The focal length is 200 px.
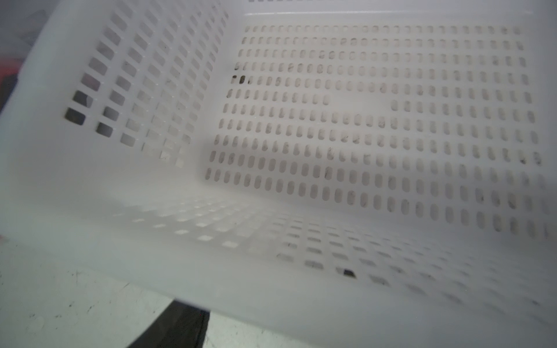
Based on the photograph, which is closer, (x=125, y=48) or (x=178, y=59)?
(x=125, y=48)

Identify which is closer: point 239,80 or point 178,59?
point 178,59

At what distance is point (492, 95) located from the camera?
159mm

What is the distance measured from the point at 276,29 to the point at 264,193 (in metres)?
0.165

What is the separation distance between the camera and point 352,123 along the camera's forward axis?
170 mm

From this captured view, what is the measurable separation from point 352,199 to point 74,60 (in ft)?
0.613

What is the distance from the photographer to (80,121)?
0.338 ft

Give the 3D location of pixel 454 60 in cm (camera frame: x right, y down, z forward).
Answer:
(15.7, -8.9, 17.1)

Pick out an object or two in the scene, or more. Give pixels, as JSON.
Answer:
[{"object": "white perforated basket", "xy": [271, 286]}]

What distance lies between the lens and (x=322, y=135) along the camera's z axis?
172mm

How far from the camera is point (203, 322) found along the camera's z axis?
0.275 ft

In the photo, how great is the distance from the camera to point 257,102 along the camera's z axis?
0.627 feet

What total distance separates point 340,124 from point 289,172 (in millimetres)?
60

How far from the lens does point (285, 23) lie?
0.683 ft

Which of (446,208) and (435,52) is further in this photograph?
(435,52)

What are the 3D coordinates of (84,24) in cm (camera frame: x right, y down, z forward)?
(-9.8, -6.9, 10.0)

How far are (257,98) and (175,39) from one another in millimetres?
77

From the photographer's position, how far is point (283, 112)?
0.185 m
